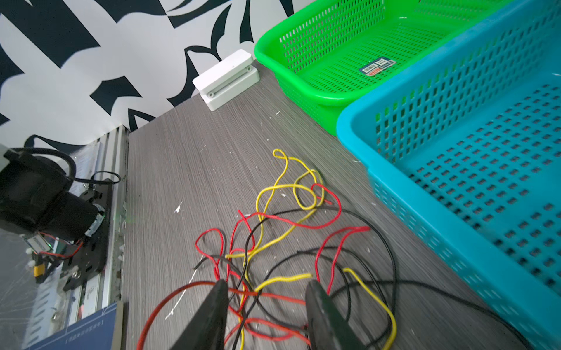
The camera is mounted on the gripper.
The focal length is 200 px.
- Question for the scene: gripper goes 61 centimetres ahead in its facing direction — is the green basket at x=320, y=51 still beyond it? (Y/N)
= N
- How far would the fingers have to move in a straight line to touch the blue basket at x=453, y=135? I need it in cm. Leave out the unit.
= 28.8
- Compute the x-y correction (gripper frame, no approach) needed to point the gripper at the small label sticker. I need it in cm.
= 20.0 right; 10.1 up
- Moving forward 17 centimetres along where it's aimed, does the hand stay short of the small label sticker? (Y/N)
= Y
- Vertically, in the tool's frame, how far is it from the tool tip's line to the green basket at x=320, y=51? I need it in cm.
= 12.3 up
- Left or right of the gripper: the green basket at x=320, y=51?
= right
